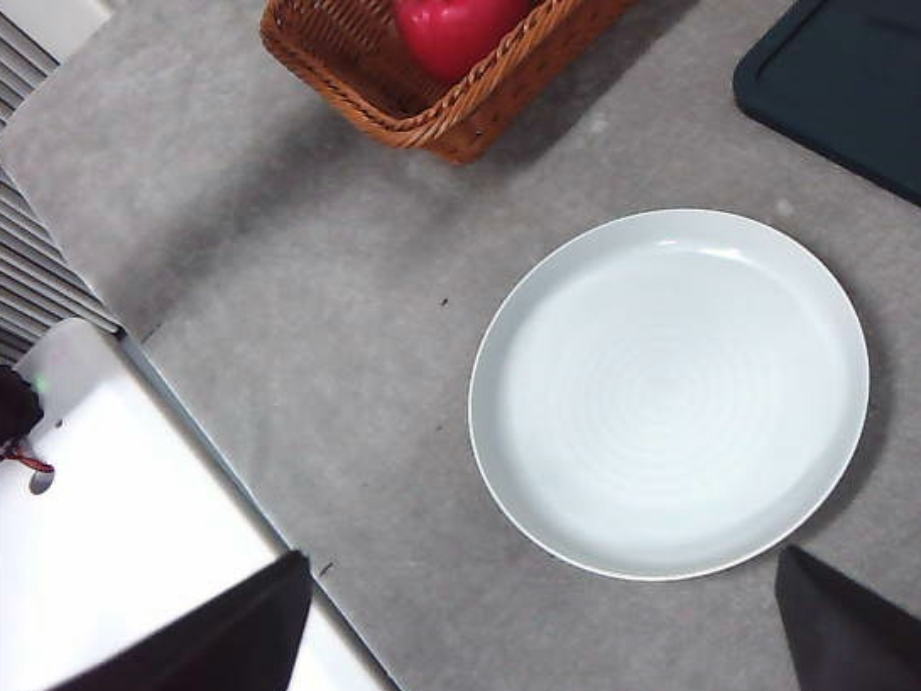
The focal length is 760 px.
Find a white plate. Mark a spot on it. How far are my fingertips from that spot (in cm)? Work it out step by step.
Where the fingertips would meet: at (550, 572), depth ≈ 12.3 cm
White plate: at (670, 394), depth ≈ 36.4 cm
Forward = object depth − fingertip depth = 36.4 − 12.3 = 24.1 cm
Right of the fingertips ≈ 5.9 cm
Down from the fingertips ≈ -2.7 cm
Distance = √(forward² + right² + down²) = √(24.1² + 5.9² + (-2.7)²) = 25.0 cm
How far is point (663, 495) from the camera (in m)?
0.35
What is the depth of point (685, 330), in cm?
37.4
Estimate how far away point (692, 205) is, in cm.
40.5
